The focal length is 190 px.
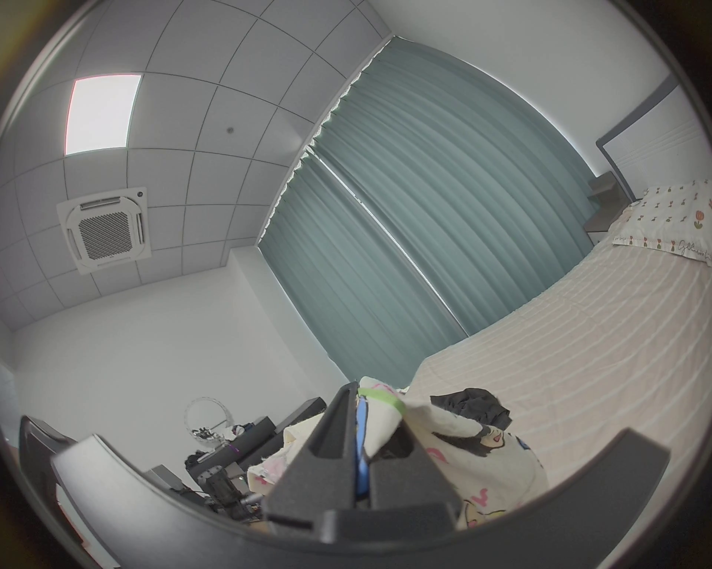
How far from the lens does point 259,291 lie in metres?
2.458

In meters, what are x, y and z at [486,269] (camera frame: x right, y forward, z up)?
(1.018, 1.313, 0.117)

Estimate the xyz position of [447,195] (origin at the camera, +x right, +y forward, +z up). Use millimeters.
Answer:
(729, 1342, 699)

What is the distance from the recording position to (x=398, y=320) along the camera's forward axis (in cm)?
183.7

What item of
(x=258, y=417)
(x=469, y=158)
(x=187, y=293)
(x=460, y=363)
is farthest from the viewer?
(x=187, y=293)

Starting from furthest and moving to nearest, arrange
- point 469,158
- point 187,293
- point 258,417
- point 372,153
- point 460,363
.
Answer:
point 187,293 → point 258,417 → point 372,153 → point 469,158 → point 460,363

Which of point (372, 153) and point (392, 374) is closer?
point (372, 153)

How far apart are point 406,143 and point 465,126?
0.514 meters

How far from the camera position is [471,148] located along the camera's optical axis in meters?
1.140

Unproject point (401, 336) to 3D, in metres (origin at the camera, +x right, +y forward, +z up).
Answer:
(0.466, 1.858, -0.521)

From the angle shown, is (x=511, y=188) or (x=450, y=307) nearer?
(x=511, y=188)

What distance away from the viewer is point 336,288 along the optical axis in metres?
2.170

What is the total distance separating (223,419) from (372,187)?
9.399 ft

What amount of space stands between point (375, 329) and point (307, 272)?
1090 millimetres

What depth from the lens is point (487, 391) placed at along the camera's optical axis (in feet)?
1.935

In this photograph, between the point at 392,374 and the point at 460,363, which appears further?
the point at 392,374

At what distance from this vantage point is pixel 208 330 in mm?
2044

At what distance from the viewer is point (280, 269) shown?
8.755ft

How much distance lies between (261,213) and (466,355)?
2.806 m

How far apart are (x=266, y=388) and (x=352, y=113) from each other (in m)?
3.260

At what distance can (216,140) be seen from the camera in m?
1.220

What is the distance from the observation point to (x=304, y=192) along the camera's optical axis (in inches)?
83.00

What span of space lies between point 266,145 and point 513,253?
8.099ft
